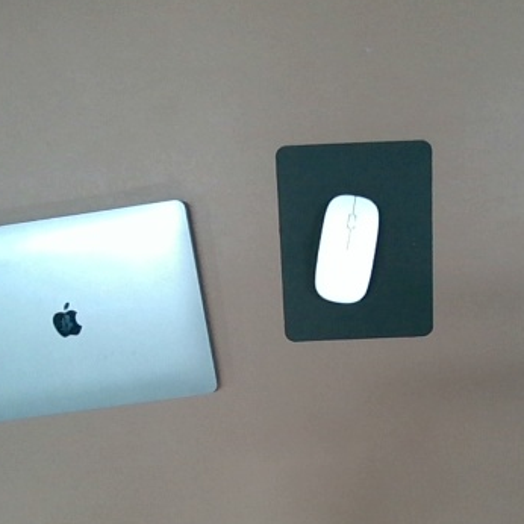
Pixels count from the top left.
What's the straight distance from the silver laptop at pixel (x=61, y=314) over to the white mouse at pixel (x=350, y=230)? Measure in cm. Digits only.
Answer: 32.6
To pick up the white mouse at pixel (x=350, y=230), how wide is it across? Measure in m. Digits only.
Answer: 0.057
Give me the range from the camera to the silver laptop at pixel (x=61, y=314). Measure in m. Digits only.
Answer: 0.638
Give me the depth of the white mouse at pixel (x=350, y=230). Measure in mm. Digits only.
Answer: 608
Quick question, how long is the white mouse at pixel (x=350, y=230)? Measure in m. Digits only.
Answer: 0.112
